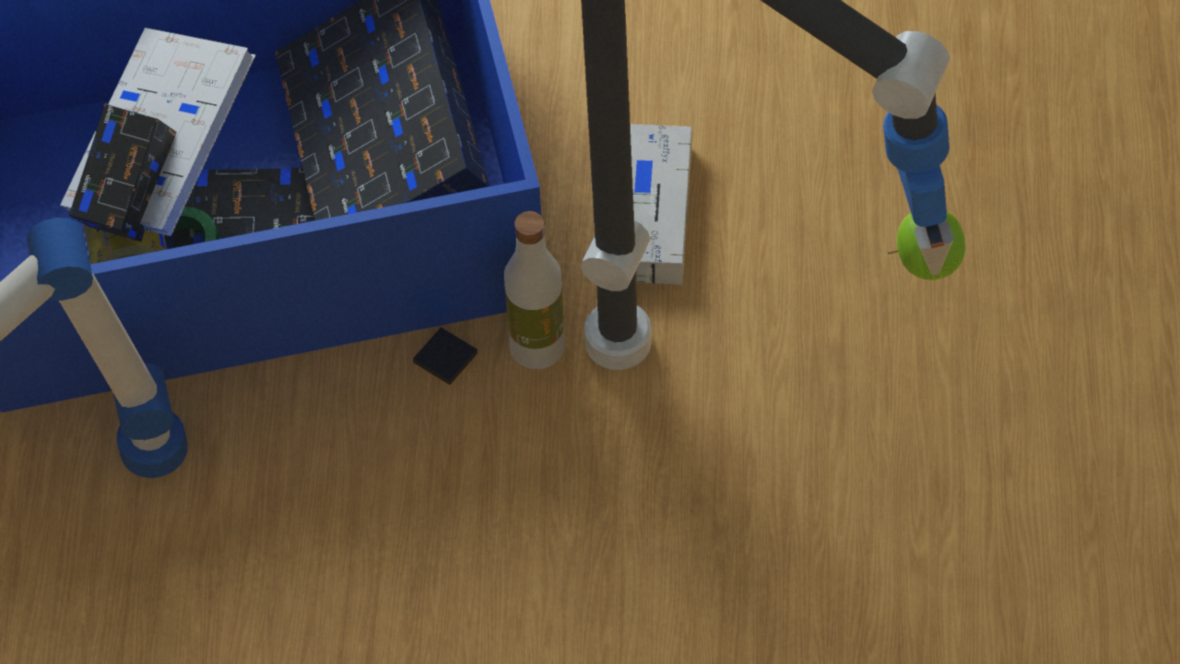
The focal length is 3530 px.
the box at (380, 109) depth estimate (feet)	12.7
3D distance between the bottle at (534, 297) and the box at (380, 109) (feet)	1.1
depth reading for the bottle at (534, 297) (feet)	12.1
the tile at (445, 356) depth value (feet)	12.5
